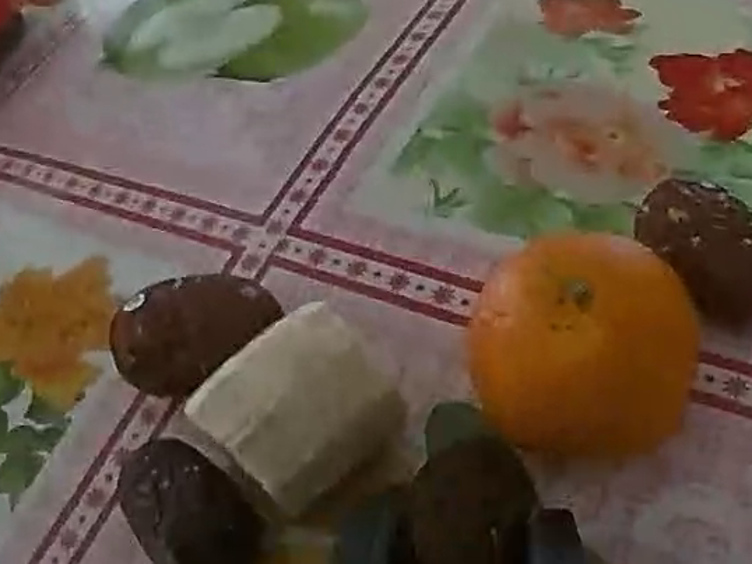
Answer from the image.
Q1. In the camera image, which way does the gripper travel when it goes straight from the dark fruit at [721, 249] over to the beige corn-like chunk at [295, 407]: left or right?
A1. left

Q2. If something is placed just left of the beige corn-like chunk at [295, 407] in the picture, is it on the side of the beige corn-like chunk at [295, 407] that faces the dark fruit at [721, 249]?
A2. no

